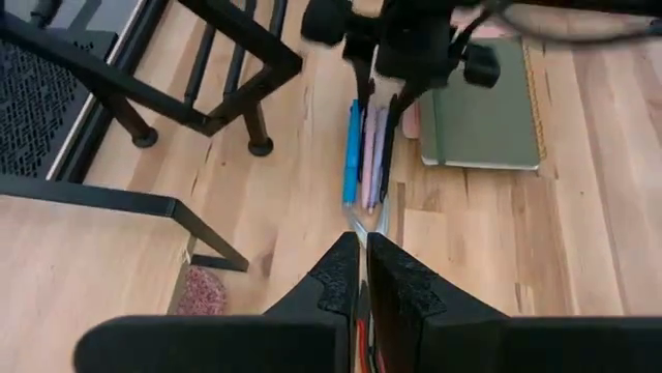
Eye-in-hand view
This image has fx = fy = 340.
What's the camera depth reading for the spot at pixel (609,60)?
A. 210.3 cm
B. 449.3 cm
C. 98.4 cm
D. 46.1 cm
D
Which one's nearer, the spot at pixel (215,203) or the spot at pixel (140,283)?
A. the spot at pixel (140,283)
B. the spot at pixel (215,203)
A
How much distance separates the camera from the spot at pixel (44,273)?
A. 19.2 cm
B. 31.2 cm
A
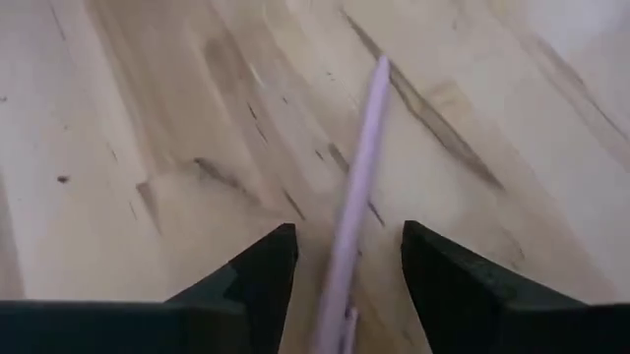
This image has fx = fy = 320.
What's the camera depth reading for the spot at pixel (496,275)?
A. 11.2 cm
B. 2.4 cm
C. 4.0 cm
D. 6.7 cm
D
Which one's nearer, the spot at pixel (109,335) or the spot at pixel (372,172)?
A. the spot at pixel (109,335)
B. the spot at pixel (372,172)
A
How much distance separates the camera from the spot at pixel (80,287)?
A. 20.7 cm
B. 10.2 cm
B
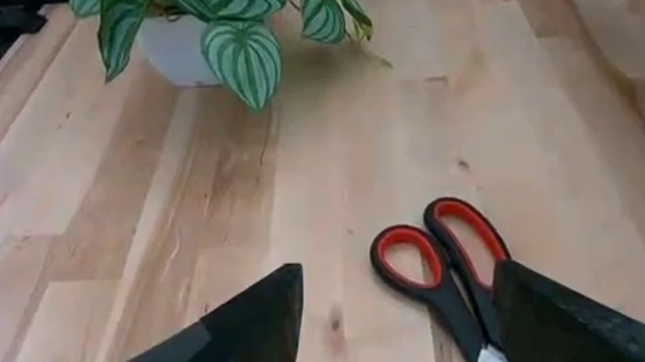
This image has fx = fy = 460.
What's the camera depth reading for the spot at pixel (61,303)?
A. 59.9 cm
B. 27.3 cm
B
Which one's nearer, the spot at pixel (104,198) or the spot at pixel (220,321)?
A. the spot at pixel (104,198)
B. the spot at pixel (220,321)
B
How much distance separates the camera from the spot at pixel (407,63)?
A. 19.8 cm
B. 39.5 cm
B
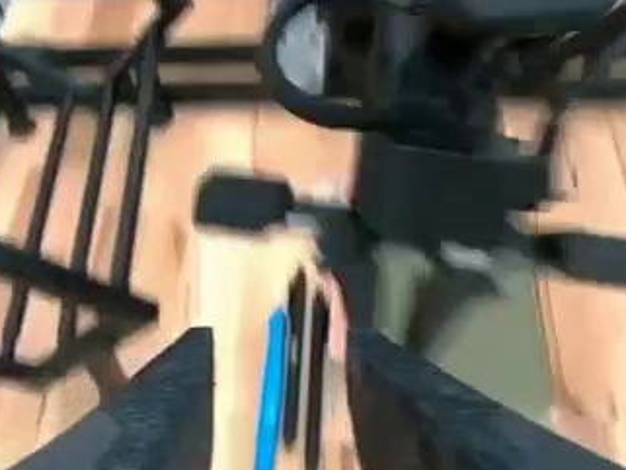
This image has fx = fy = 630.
What's the camera depth reading for the spot at pixel (114,10)?
A. 15.5 cm
B. 68.2 cm
C. 32.5 cm
D. 142.8 cm
B
Which one's nearer, the spot at pixel (246,396) or the spot at pixel (110,164)?
A. the spot at pixel (246,396)
B. the spot at pixel (110,164)
A
How much distance separates the camera from the spot at pixel (47,305)?
A. 23.1 cm
B. 46.6 cm
B
